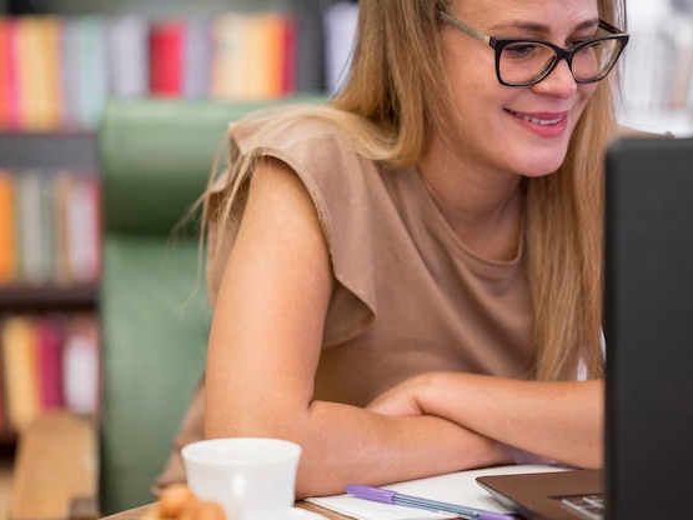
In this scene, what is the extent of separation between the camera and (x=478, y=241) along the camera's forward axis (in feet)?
4.46

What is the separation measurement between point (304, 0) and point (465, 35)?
6.06 ft

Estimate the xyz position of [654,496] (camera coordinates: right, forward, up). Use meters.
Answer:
(0.18, 0.68, -0.14)

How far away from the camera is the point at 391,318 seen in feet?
4.27

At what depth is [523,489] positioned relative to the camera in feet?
2.95

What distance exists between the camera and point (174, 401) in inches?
65.1

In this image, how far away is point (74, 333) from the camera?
3023 mm

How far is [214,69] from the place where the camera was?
291 centimetres

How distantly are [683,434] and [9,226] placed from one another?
2550 millimetres

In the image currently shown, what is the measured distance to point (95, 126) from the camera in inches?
118

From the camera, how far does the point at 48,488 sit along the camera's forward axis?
140cm

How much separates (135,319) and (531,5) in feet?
2.65

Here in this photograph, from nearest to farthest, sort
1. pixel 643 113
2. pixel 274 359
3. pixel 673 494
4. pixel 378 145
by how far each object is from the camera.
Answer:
pixel 673 494, pixel 274 359, pixel 378 145, pixel 643 113

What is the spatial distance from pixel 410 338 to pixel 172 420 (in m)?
0.49

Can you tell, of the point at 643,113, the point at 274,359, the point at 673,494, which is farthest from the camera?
the point at 643,113

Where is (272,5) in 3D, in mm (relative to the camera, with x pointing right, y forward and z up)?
(-214, 3305, 738)

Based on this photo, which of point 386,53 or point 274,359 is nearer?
point 274,359

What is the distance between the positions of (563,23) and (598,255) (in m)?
0.31

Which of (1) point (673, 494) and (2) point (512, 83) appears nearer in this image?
(1) point (673, 494)

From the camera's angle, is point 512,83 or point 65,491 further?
point 65,491

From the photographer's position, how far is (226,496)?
71 cm

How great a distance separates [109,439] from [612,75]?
2.79 feet

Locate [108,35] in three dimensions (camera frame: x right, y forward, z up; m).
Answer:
(-0.61, 2.93, 0.58)
